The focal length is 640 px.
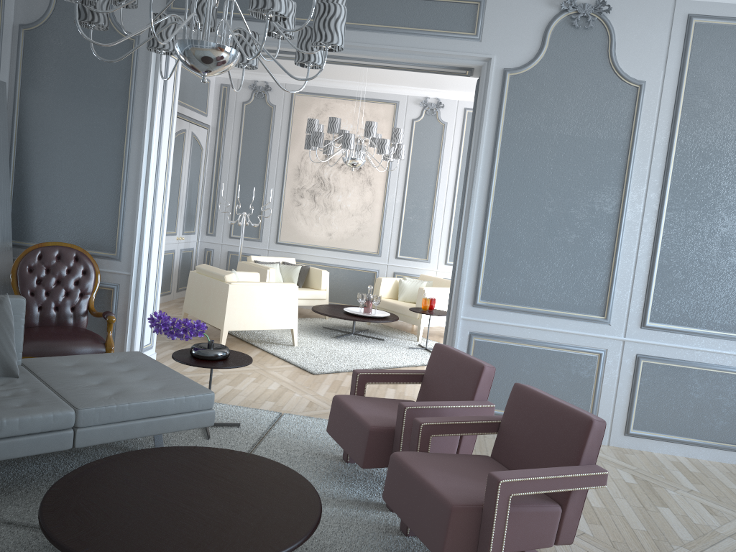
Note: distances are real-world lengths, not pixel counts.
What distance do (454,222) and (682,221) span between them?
3.85 m

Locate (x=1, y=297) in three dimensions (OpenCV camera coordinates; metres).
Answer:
(-1.59, 0.14, 2.76)

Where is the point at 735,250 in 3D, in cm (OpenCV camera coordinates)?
(215, -8, 373)

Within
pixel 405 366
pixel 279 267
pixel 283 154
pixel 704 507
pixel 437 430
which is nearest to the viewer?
pixel 437 430

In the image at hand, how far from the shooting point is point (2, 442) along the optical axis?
2.24 m

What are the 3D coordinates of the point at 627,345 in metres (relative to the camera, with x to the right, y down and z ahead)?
(1.56, 0.48, 3.83)

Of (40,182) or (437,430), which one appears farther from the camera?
(40,182)

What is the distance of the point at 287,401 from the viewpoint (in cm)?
401

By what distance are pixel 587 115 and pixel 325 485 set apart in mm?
2564

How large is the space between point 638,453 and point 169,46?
11.1 feet

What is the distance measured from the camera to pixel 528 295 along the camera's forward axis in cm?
388

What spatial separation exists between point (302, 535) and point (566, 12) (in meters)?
3.22

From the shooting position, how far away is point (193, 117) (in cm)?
720

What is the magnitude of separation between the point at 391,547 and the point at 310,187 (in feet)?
18.7

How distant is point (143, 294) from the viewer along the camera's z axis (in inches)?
166

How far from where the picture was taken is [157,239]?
14.2 ft

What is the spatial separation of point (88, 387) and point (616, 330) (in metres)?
2.91

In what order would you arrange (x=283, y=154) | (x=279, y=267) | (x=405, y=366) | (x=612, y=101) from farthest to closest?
(x=283, y=154) → (x=279, y=267) → (x=405, y=366) → (x=612, y=101)

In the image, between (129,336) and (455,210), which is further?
(455,210)

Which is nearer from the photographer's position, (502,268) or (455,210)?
(502,268)

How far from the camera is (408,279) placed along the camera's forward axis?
23.4 feet

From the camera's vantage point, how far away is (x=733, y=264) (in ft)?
12.3

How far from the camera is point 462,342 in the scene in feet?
12.9
